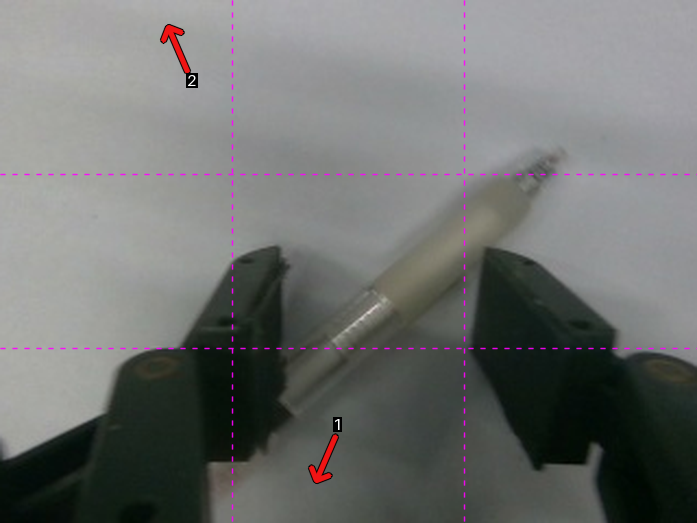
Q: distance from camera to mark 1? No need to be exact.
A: The depth of mark 1 is 10 centimeters.
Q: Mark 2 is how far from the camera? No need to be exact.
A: The depth at mark 2 is 12 centimeters.
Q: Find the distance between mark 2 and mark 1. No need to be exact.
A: The real-world distance between mark 2 and mark 1 is approximately 12 centimeters.
